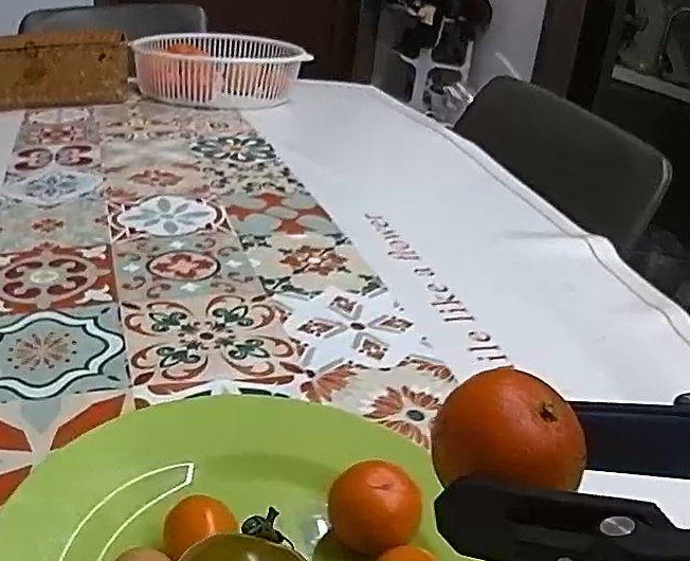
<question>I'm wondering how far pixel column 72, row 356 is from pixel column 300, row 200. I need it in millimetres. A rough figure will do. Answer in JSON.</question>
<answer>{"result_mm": 300}</answer>
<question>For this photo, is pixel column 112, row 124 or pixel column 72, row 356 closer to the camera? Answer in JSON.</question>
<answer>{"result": "pixel column 72, row 356"}</answer>
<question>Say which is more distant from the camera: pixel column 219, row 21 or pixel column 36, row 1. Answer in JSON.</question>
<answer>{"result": "pixel column 219, row 21"}</answer>
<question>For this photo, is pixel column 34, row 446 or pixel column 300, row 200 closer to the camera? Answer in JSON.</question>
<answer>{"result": "pixel column 34, row 446"}</answer>
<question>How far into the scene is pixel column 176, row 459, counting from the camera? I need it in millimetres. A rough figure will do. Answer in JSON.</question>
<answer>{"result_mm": 272}</answer>
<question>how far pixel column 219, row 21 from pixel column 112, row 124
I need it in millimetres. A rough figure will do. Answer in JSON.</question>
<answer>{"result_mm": 1592}</answer>
